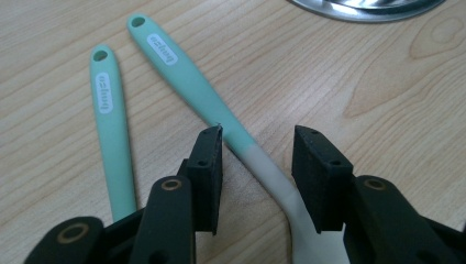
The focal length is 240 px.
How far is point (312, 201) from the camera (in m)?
0.078
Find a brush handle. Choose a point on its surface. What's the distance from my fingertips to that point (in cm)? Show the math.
Where the fingertips would meet: at (253, 147), depth ≈ 11.4 cm
Brush handle: at (106, 81), depth ≈ 12.4 cm
Ahead = object depth - fingertip depth = 12.4 - 11.4 = 1.0 cm
Right of the fingertips ≈ -7.6 cm
Down from the fingertips ≈ -3.4 cm
Distance = √(ahead² + right² + down²) = √(1.0² + (-7.6)² + (-3.4)²) = 8.4 cm
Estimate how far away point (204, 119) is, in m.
0.120
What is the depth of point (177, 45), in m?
0.132
